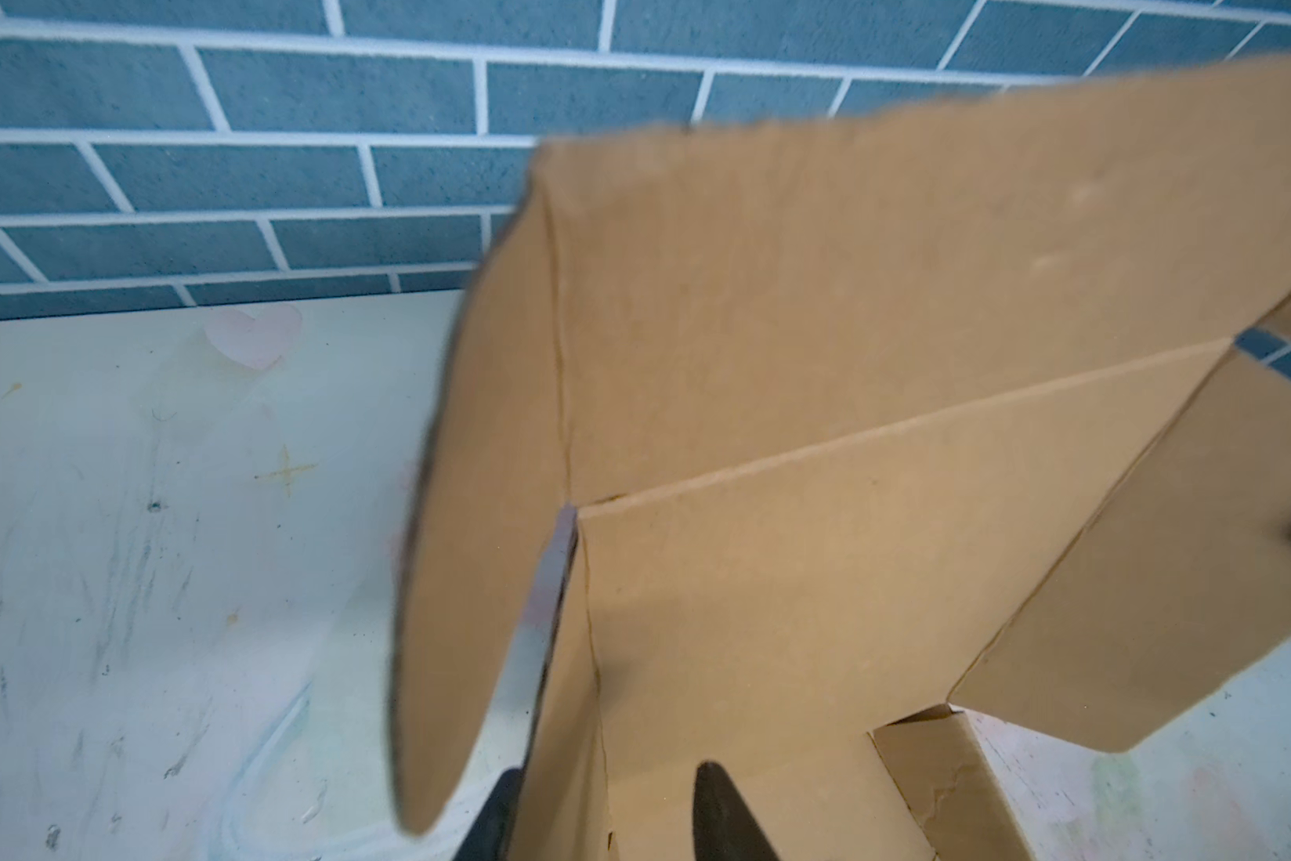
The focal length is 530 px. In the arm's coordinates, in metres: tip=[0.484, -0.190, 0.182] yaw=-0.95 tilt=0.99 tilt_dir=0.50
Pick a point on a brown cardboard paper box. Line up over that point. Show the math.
Brown cardboard paper box: at (871, 378)
Going straight down, the gripper lands at: (535, 799)
Gap right in the image ≈ 0.030 m
Gap up in the image ≈ 0.046 m
Image right, in the arm's axes = (cos(yaw), sin(yaw)) = (cos(-0.95), sin(-0.95)) = (0.582, -0.813)
Image up, in the arm's axes = (-sin(yaw), cos(yaw)) = (0.813, 0.582)
Move = gap right × image right + gap up × image up = 0.030 × (0.582, -0.813) + 0.046 × (0.813, 0.582) = (0.055, 0.002) m
Target = tip + move = (0.484, -0.190) + (0.055, 0.002) = (0.539, -0.188) m
Distance to move = √(0.055² + 0.002²) = 0.055 m
Lined up to begin with (within 0.02 m)? 0.055 ≥ 0.02, so no
